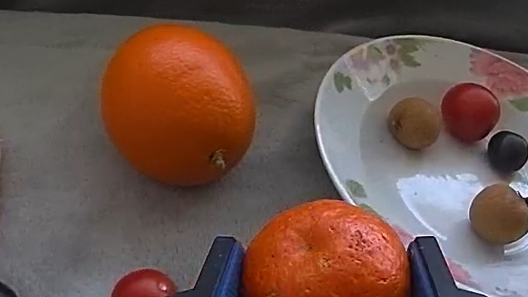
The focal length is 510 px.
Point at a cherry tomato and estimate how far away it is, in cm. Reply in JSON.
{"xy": [471, 111], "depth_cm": 26.8}
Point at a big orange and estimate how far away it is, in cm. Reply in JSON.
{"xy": [324, 269], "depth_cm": 10.1}
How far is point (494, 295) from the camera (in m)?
0.175
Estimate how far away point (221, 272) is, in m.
0.102
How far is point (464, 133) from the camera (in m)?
0.272
